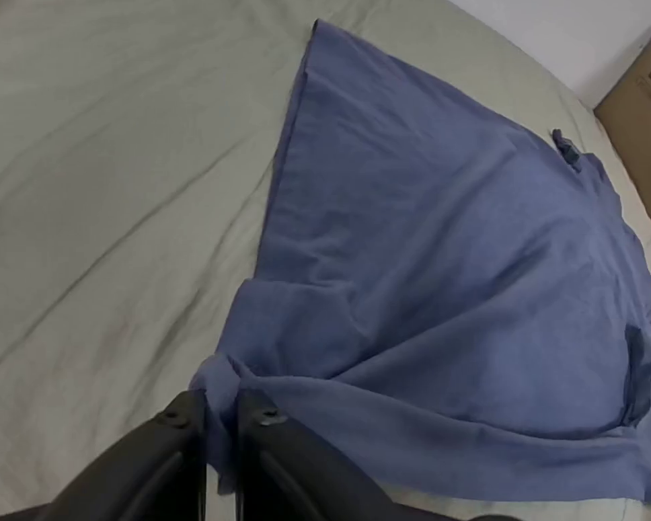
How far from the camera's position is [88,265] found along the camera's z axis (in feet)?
0.51

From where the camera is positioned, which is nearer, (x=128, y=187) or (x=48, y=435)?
(x=48, y=435)

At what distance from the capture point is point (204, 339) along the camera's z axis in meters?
0.17

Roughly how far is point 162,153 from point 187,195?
1.41 inches

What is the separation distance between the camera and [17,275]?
136 millimetres

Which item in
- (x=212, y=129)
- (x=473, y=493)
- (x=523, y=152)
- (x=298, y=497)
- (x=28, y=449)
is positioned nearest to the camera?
(x=298, y=497)

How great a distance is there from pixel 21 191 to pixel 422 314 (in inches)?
9.30

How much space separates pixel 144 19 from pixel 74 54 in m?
0.09

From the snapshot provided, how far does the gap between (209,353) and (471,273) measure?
7.26 inches

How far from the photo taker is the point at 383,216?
26.4cm

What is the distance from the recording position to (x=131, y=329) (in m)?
0.15

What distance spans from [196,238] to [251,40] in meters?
0.24

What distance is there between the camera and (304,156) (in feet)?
0.86

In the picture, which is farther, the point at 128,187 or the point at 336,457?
the point at 128,187

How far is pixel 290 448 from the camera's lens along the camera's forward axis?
78 millimetres

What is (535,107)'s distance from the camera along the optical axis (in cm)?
62.5

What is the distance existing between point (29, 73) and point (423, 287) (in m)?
0.31

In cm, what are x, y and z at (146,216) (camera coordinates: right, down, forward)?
(-9.3, -2.3, 18.4)

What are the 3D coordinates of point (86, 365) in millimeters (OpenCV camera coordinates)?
(-98, 47, 135)

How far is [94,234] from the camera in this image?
16.5cm

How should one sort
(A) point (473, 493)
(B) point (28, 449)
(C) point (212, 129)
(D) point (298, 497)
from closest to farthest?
(D) point (298, 497) → (B) point (28, 449) → (A) point (473, 493) → (C) point (212, 129)

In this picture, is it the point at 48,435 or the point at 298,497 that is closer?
the point at 298,497

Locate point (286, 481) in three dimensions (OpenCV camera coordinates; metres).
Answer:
(-0.005, 0.045, 0.069)
